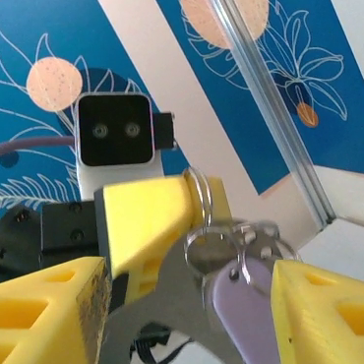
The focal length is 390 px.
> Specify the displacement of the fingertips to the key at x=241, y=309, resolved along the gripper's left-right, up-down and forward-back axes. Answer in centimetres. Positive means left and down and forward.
[-1.5, +2.5, +1.1]
